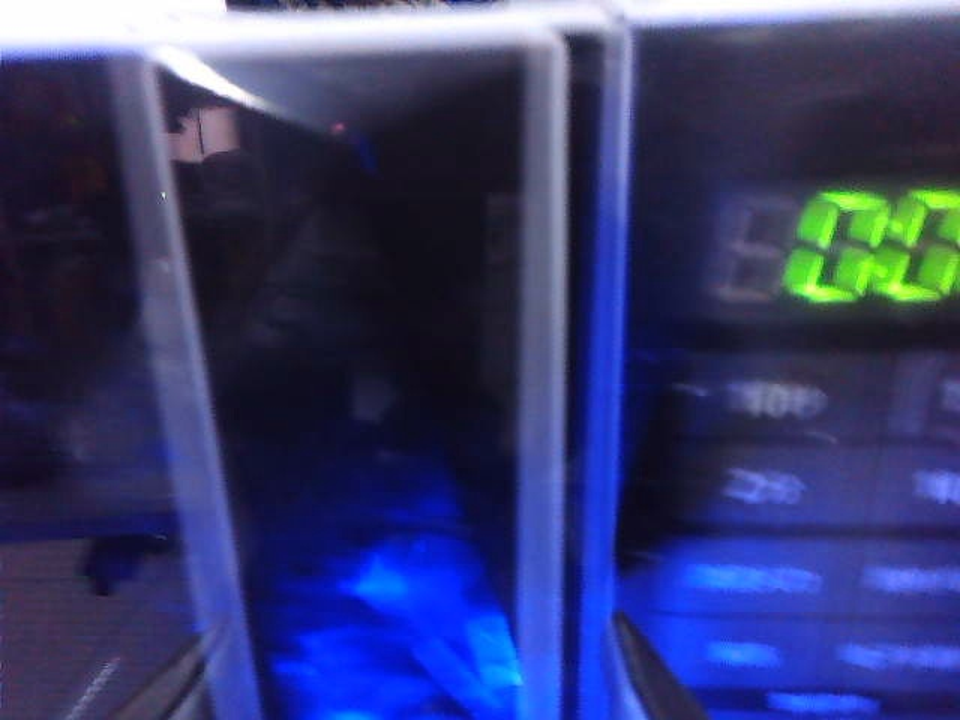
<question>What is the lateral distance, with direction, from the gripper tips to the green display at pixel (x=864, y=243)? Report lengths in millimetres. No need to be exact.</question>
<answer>58 millimeters to the right.</answer>
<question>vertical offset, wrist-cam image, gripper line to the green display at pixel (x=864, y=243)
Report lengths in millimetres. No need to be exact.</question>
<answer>47 millimeters up.</answer>
